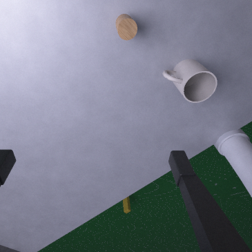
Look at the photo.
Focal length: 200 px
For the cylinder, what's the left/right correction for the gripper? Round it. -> 4 cm to the right
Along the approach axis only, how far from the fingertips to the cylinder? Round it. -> 30 cm
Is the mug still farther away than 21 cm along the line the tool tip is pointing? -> Yep
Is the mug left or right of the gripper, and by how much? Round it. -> 23 cm to the right
